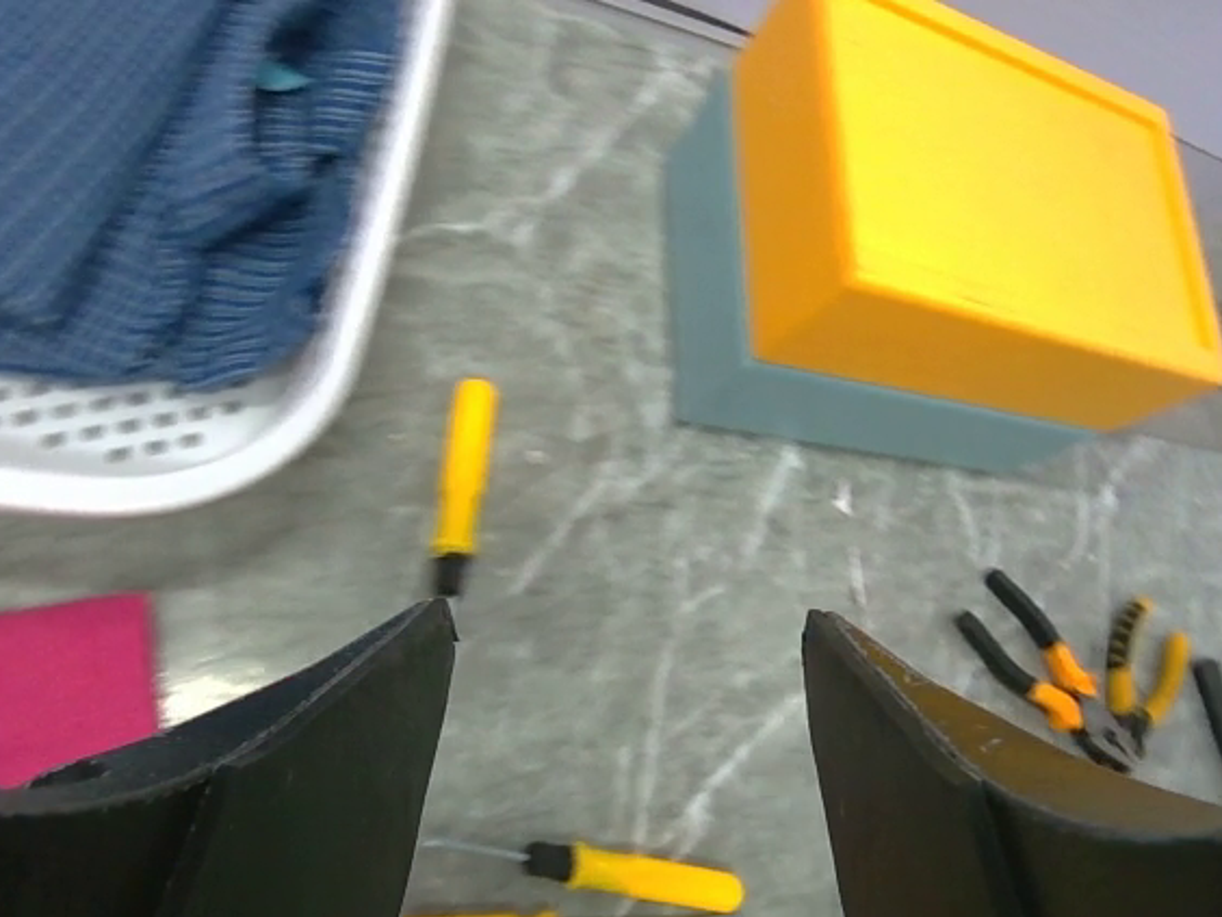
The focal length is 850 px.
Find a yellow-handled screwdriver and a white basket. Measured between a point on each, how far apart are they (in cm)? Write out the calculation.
Yellow-handled screwdriver: at (579, 866), depth ≈ 34.0 cm
White basket: at (135, 449), depth ≈ 32.0 cm
Gap in the image plane ≈ 23.6 cm
Depth gap = 34.0 − 32.0 = 2.0 cm
Total distance = √(gap in the image plane² + depth gap²) = √(23.6² + 2.0²) = 23.7 cm
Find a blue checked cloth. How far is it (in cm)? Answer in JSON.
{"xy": [165, 157], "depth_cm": 32.0}
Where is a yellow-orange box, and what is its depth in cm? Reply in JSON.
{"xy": [969, 215], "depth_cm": 35.4}
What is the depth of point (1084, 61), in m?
0.586
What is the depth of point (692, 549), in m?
0.423
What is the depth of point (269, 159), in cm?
33.7
